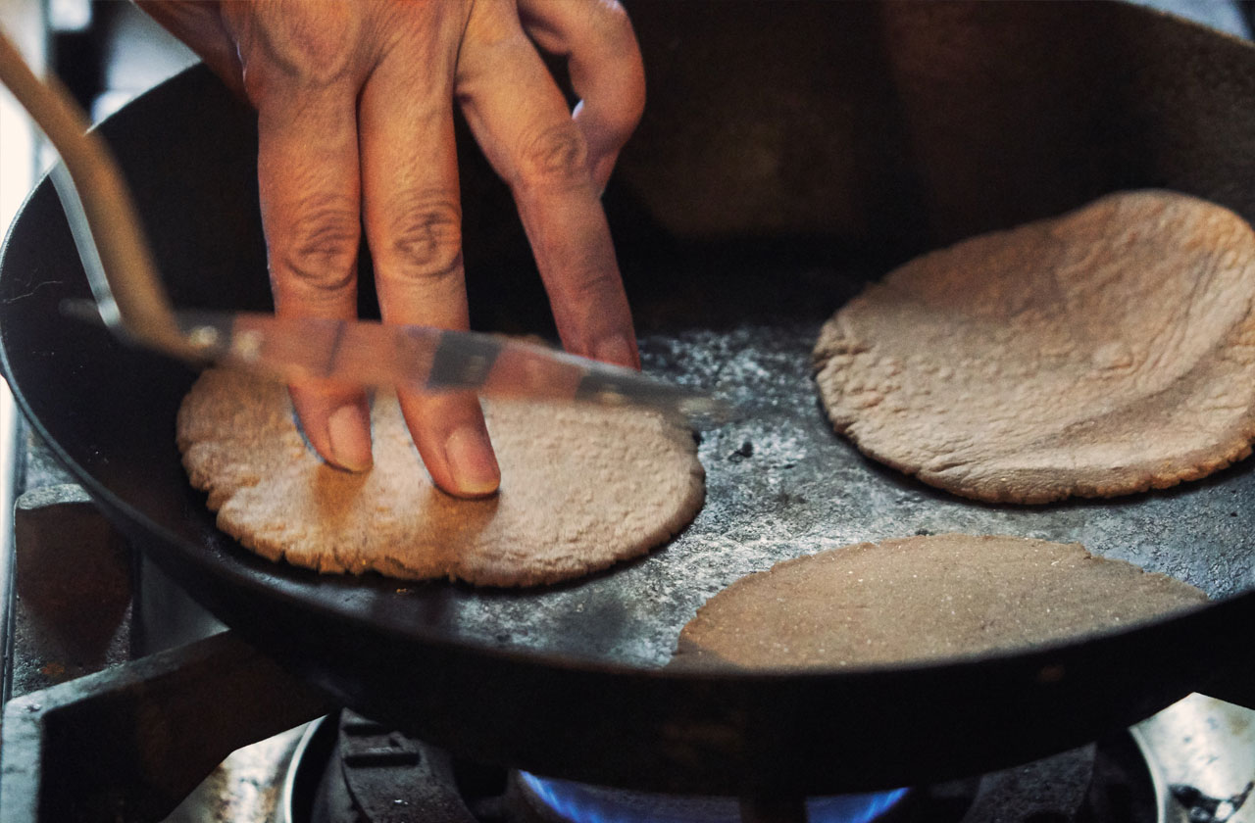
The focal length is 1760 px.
[INFO] the tan tortilla dough @ 920,603 real-world length: 10 centimeters.
